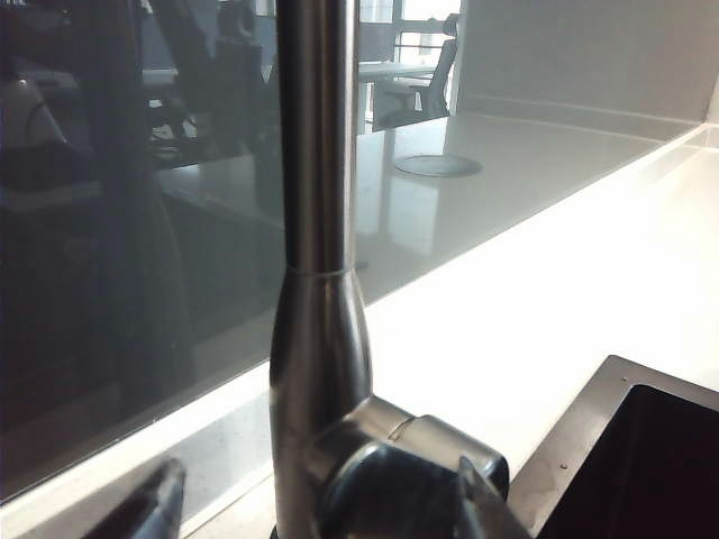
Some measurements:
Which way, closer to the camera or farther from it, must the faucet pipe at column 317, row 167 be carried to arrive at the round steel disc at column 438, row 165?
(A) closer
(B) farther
(B) farther
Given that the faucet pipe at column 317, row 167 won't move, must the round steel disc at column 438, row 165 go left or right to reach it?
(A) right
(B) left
(B) left
